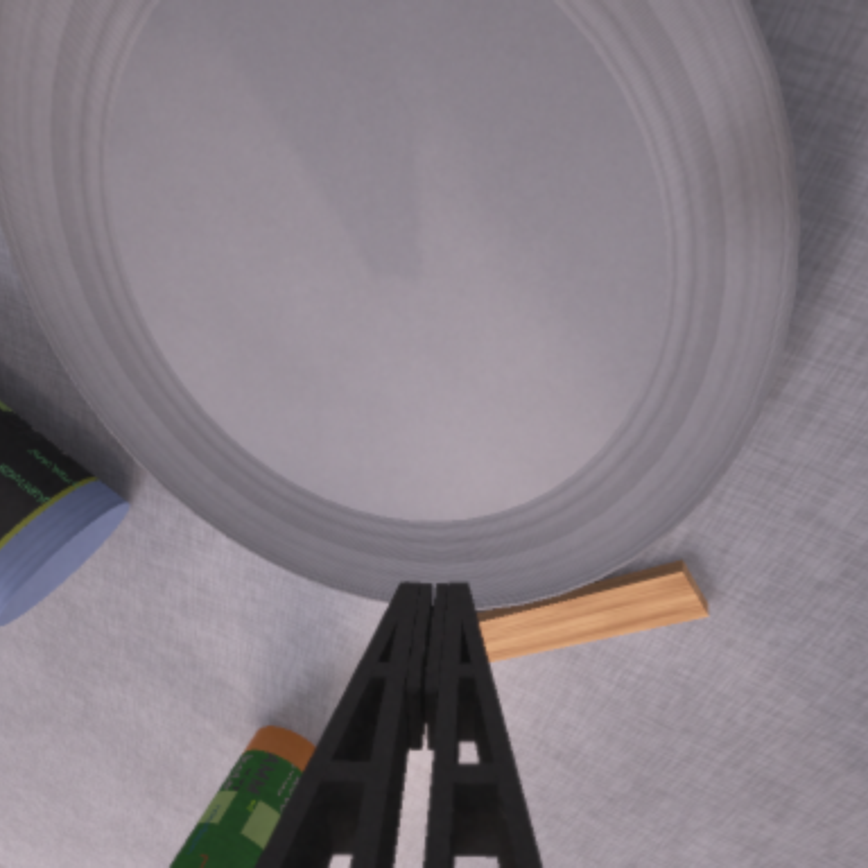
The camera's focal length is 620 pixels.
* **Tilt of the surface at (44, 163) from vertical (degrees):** 60
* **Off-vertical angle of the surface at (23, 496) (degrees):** 11
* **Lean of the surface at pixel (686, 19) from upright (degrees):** 59
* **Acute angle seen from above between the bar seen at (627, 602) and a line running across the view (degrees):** 35
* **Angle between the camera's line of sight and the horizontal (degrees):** 53
